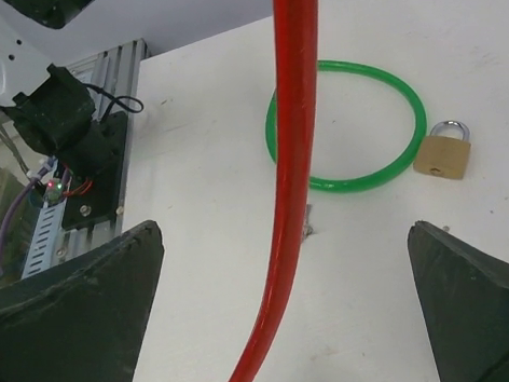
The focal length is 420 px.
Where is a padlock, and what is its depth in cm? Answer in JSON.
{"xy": [443, 155], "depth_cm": 41.6}
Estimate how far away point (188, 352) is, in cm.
37.2
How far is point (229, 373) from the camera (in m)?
0.351
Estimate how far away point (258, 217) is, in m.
0.445
